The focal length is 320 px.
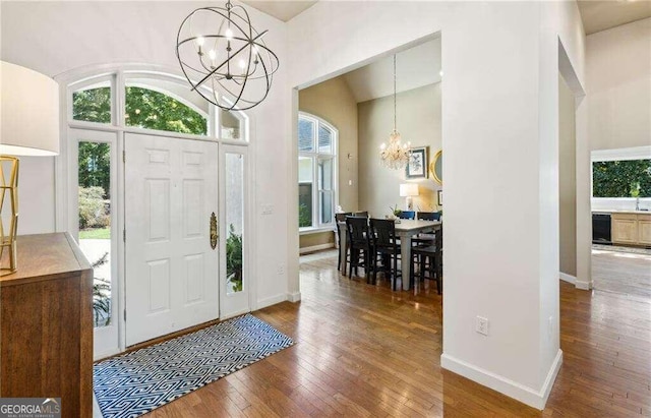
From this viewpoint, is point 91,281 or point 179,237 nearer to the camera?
point 91,281

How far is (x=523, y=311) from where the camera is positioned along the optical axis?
216 centimetres

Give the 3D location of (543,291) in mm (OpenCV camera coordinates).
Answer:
(1469, 555, 2162)

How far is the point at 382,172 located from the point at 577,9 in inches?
194

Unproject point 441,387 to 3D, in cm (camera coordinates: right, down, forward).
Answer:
(84, 128, 230)

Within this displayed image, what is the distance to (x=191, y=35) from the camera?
3236mm

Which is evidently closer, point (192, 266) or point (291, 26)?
point (192, 266)

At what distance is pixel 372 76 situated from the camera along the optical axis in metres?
7.80

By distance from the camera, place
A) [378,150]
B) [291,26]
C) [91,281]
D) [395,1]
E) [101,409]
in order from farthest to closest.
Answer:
[378,150], [291,26], [395,1], [101,409], [91,281]

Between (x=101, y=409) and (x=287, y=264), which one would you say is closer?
(x=101, y=409)

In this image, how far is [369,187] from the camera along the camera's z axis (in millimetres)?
8547

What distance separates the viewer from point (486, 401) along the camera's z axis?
7.09 feet

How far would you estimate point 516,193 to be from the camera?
217 centimetres

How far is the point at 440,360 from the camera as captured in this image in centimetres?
262

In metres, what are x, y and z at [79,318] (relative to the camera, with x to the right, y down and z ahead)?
(-0.81, 0.36, 1.06)

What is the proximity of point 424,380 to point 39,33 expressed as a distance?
155 inches

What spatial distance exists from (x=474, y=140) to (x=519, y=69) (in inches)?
20.5

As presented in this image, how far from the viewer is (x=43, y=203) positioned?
248 cm

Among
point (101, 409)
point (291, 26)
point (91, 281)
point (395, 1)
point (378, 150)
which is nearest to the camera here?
point (91, 281)

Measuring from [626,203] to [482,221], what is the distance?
8476 mm

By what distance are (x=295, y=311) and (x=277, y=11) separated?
11.8 feet

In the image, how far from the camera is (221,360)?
270 cm

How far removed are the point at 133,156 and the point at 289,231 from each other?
1936 millimetres
